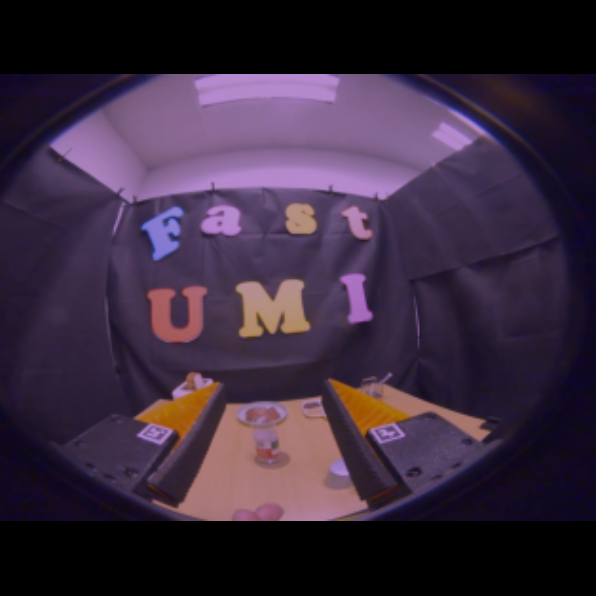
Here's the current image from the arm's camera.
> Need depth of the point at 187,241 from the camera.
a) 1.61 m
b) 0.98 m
b
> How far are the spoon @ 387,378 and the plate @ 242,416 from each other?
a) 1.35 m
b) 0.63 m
b
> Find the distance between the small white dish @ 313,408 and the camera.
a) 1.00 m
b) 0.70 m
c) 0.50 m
b
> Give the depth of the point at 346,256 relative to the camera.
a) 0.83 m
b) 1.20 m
b
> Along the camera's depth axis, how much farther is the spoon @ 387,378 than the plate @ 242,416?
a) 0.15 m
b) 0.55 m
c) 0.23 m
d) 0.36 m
a
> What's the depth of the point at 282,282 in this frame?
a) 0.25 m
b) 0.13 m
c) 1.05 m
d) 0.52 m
c
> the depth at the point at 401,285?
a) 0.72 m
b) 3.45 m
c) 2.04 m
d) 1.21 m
d
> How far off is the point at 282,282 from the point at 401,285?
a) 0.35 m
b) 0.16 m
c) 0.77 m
c
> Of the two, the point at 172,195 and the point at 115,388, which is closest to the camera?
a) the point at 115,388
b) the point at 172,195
a
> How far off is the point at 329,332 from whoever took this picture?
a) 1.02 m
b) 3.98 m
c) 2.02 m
a
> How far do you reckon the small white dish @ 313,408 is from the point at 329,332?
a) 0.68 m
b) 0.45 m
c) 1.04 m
b
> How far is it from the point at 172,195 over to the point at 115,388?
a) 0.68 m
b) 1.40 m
b
